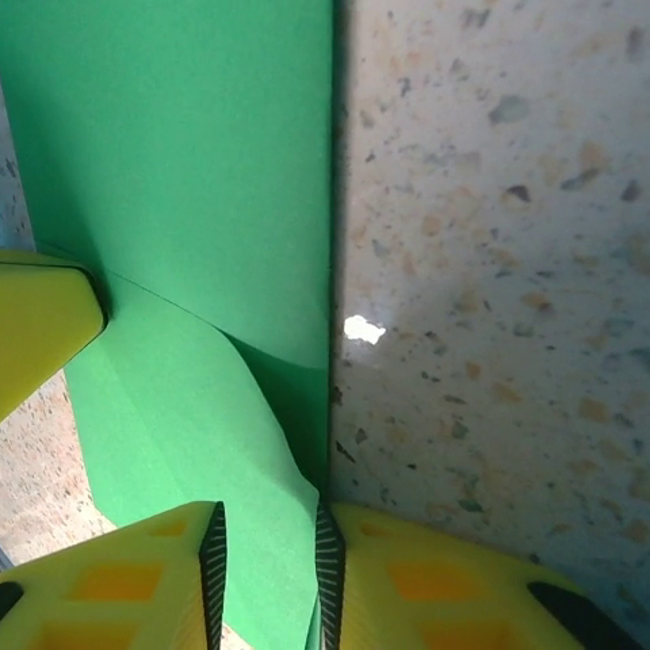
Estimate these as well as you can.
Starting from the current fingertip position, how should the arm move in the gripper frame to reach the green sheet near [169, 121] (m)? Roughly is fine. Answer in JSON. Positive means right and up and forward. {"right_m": -0.02, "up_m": 0.06, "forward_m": 0.02}
